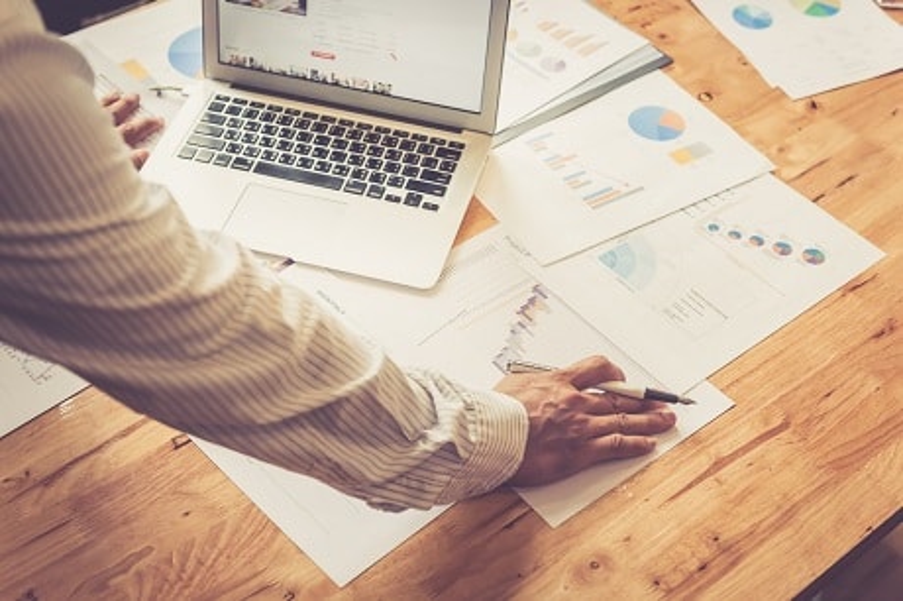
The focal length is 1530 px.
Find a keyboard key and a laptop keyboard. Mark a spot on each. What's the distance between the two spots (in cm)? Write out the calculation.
Keyboard key: pixel (299, 175), depth ≈ 143.8 cm
Laptop keyboard: pixel (324, 152), depth ≈ 145.3 cm
Offset across the image ≈ 3.3 cm
Depth offset = 145.3 - 143.8 = 1.5 cm
Straight-line distance = sqrt(offset across the image^2 + depth offset^2) = sqrt(3.3^2 + 1.5^2) = 3.6 cm
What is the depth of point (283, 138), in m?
1.46
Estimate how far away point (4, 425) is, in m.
1.28
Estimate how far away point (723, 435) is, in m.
1.29
